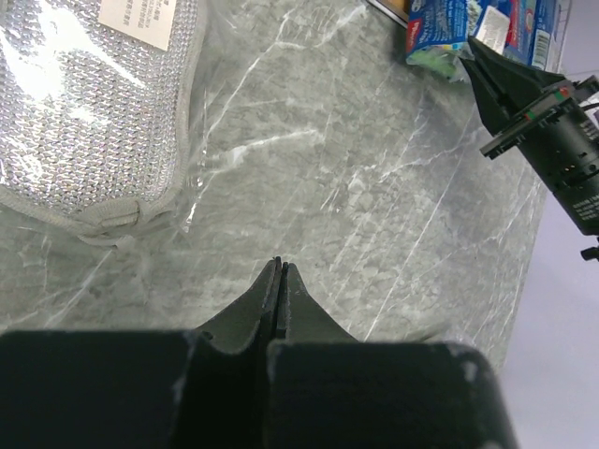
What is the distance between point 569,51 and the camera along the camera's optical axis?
678mm

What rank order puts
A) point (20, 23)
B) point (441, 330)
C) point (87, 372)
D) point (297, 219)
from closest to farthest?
point (87, 372), point (20, 23), point (297, 219), point (441, 330)

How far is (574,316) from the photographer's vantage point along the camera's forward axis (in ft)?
2.26

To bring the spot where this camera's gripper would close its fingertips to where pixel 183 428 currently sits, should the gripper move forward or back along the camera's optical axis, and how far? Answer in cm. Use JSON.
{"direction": "back", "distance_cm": 11.5}

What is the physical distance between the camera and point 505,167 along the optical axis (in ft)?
1.96

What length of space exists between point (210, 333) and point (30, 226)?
18.1 cm

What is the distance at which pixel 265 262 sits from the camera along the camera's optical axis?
0.31m

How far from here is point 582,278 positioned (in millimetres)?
695

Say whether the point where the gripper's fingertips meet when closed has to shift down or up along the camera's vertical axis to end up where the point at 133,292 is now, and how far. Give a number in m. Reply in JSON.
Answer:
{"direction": "down", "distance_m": 0.026}

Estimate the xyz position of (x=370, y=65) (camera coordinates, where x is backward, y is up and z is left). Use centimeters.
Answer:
(-35.6, 15.8, -7.0)

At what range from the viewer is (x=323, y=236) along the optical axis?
0.35m

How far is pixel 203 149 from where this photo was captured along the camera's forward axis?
25.9 cm

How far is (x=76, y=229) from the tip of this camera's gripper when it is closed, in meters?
0.10

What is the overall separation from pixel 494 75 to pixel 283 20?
18.3 centimetres

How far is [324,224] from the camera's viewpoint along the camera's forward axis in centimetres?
34.7

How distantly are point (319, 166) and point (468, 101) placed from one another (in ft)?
0.93

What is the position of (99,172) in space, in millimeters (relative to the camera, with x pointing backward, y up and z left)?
(-168, 25, 91)

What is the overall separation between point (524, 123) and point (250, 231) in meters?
0.24

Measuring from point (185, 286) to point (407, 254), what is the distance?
11.02 inches

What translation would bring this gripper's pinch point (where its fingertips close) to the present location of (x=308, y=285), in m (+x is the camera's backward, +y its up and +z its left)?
(-0.196, -0.037, -0.015)

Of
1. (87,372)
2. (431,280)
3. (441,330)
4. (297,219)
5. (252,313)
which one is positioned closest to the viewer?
(87,372)

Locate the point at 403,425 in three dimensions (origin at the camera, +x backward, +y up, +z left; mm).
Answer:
(-29, -16, -8)

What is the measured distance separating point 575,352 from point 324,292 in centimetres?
60.8

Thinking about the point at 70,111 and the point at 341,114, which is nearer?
the point at 70,111

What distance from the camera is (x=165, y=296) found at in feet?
0.84

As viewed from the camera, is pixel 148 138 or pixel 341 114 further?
pixel 341 114
